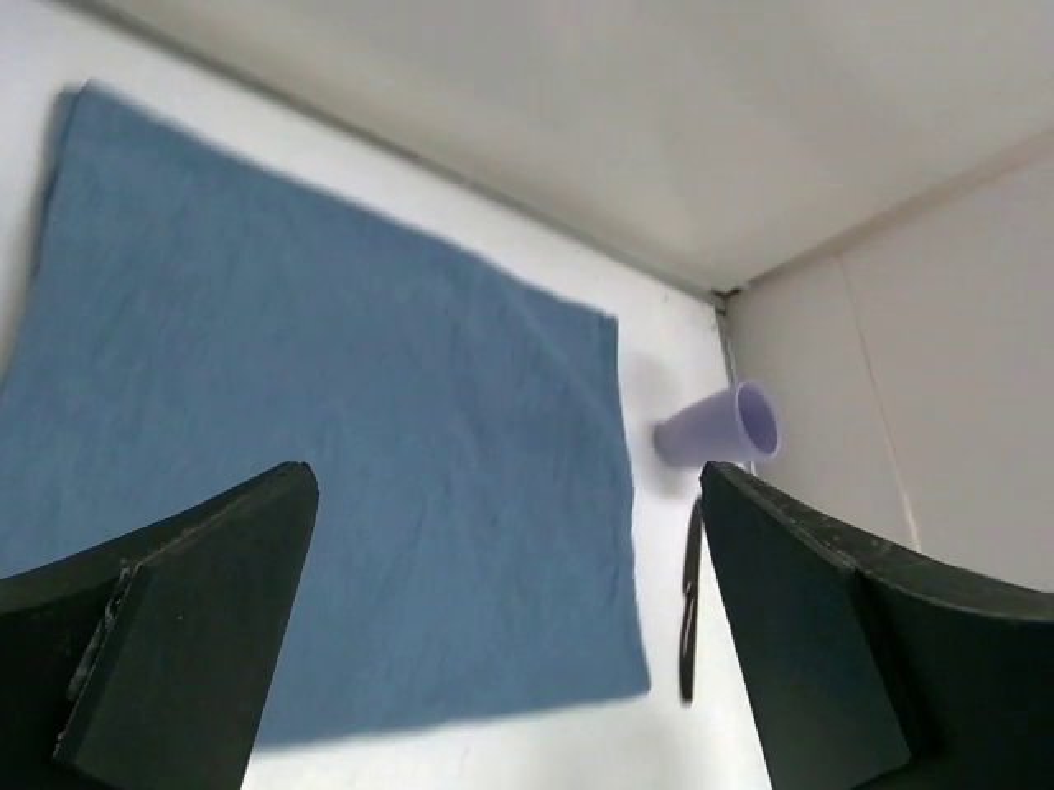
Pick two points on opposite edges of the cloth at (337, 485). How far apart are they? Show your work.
Real size: about 48.0 cm
Edge pixels: (17, 343), (636, 618)
Size in pixels = sqrt((636 - 17)^2 + (618 - 343)^2) = 677 px
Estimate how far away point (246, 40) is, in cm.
45.4
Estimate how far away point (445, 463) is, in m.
0.476
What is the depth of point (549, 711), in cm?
47.7
